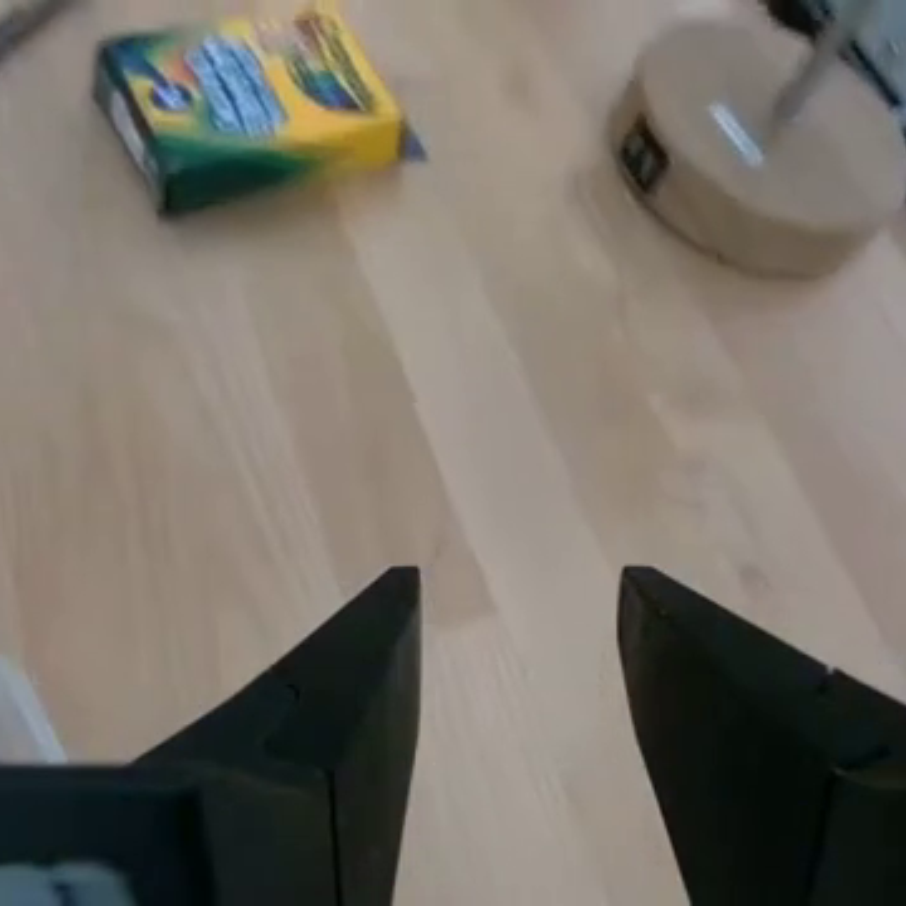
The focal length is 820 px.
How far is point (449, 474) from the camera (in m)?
0.289
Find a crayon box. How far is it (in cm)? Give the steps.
Position in the image: (247, 101)
Endpoints: (117, 133), (374, 71)
Span in the image = √((374 − 117)² + (133 − 71)²) = 264 px
Real span ≈ 10.4 cm
Depth = focal length × real span ÷ span in the image = 820 × 10.4 ÷ 264 = 32.3 cm
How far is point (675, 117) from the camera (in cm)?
35.8
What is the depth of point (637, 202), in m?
0.376
